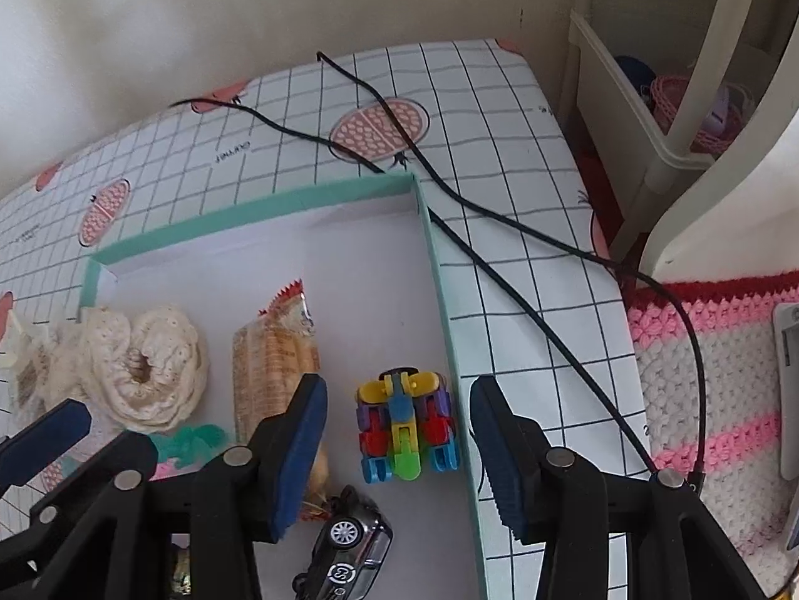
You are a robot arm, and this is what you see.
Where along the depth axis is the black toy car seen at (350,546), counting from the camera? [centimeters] Maybe 11.8 cm.
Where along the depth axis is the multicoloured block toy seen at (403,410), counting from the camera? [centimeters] Maybe 13.2 cm.
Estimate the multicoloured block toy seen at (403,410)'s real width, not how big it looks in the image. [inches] My estimate is 1.4 in.
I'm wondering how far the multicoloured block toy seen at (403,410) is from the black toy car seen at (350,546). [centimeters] 5.7 cm or so.
